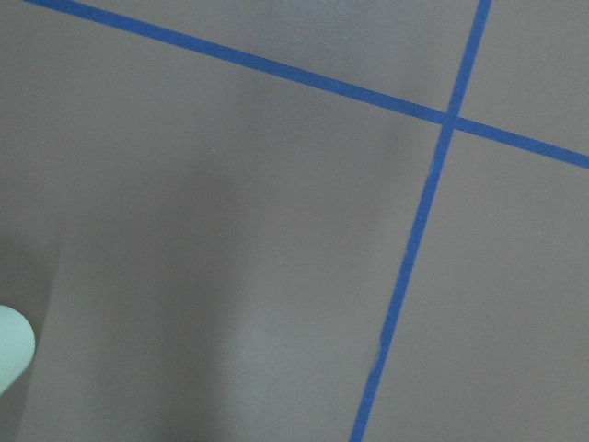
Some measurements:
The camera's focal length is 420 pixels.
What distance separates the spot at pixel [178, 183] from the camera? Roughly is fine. approximately 317 millimeters
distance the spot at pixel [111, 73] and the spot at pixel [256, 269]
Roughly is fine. approximately 179 millimeters
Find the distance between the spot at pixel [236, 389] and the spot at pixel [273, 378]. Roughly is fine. approximately 30 millimeters
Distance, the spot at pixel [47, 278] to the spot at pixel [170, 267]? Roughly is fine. approximately 89 millimeters
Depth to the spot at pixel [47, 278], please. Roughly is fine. approximately 312 millimeters
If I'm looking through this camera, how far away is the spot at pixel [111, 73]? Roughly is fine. approximately 310 millimeters
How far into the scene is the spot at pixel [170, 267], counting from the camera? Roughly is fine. approximately 319 millimeters
